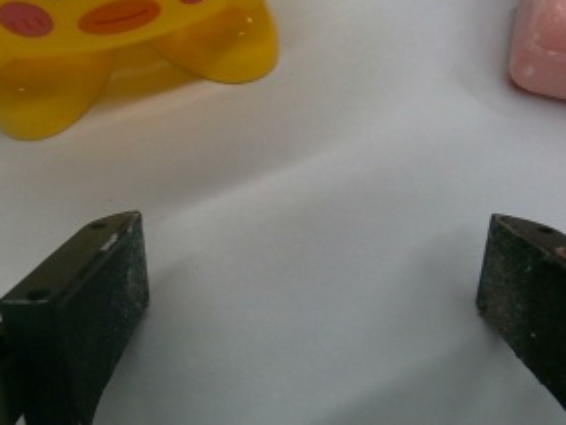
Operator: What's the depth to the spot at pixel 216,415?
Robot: About 3.6 in
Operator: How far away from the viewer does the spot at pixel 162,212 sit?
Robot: About 4.4 in
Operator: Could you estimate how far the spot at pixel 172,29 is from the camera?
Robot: About 4.0 in
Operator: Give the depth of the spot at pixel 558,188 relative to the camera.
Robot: About 4.7 in
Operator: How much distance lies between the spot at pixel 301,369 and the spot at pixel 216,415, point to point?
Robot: About 0.8 in
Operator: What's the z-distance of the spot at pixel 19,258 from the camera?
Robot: About 4.1 in
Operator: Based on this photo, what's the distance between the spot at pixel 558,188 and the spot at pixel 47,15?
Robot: About 5.1 in
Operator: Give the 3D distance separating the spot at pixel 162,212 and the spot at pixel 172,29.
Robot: About 1.8 in
